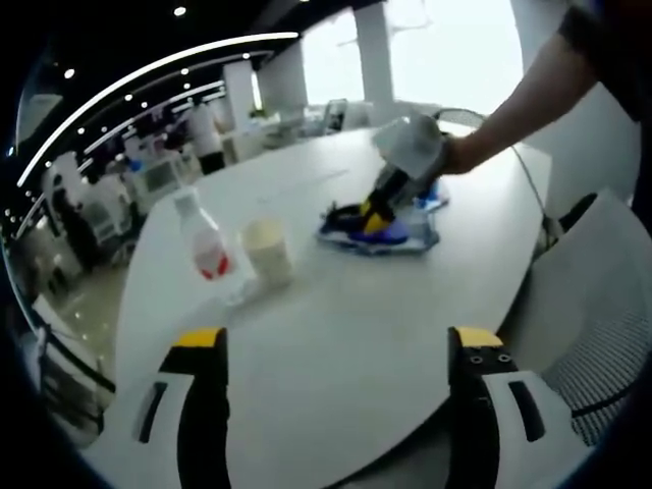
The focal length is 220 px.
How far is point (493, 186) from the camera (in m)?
0.51
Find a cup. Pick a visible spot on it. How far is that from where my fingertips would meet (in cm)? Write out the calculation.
Where the fingertips would meet: at (330, 324), depth ≈ 12.4 cm
Cup: at (261, 238), depth ≈ 30.1 cm
Forward = object depth - fingertip depth = 30.1 - 12.4 = 17.7 cm
Right of the fingertips ≈ -10.3 cm
Down from the fingertips ≈ -5.3 cm
Distance = √(forward² + right² + down²) = √(17.7² + (-10.3)² + (-5.3)²) = 21.2 cm
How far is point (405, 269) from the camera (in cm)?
31.4
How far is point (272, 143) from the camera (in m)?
2.79
